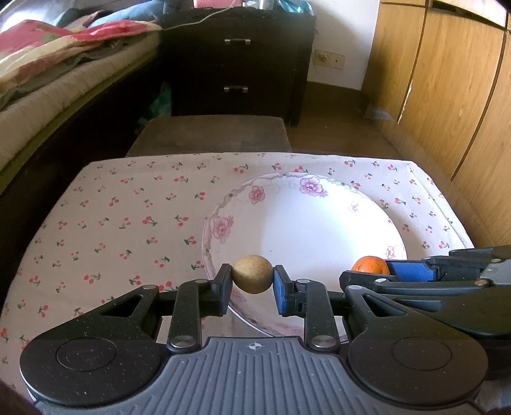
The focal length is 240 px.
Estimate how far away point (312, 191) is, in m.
0.264
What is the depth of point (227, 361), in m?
0.053
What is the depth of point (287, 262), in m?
0.216
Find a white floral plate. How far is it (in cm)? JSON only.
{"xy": [309, 223], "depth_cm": 24.8}
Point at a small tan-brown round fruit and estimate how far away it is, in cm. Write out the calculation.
Position in the image: (252, 273)
Opposite edges: (252, 255), (252, 293)
Apparent size = 293 - 255 = 38 px
True size ≈ 2.5 cm
Distance from the camera = focal length · true size / apparent size = 240 · 2.5 / 38 = 15.8 cm
